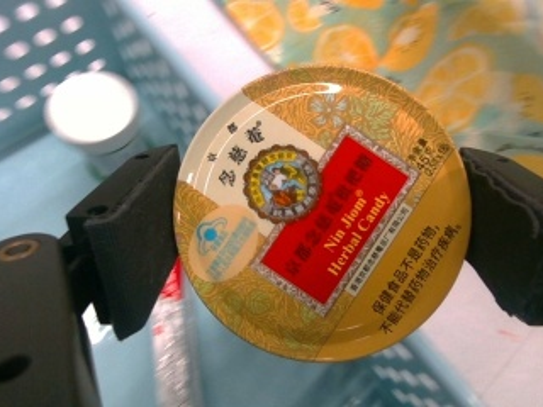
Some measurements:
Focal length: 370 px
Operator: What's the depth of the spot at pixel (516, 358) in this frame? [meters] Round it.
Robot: 0.21 m
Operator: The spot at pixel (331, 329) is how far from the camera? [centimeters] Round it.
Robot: 8 cm
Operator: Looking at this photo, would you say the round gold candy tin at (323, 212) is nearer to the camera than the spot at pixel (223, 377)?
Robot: yes
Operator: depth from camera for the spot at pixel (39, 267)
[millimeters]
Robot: 64 mm
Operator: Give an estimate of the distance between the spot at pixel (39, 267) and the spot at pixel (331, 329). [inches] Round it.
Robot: 2 in
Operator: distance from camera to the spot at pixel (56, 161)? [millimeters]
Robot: 229 mm
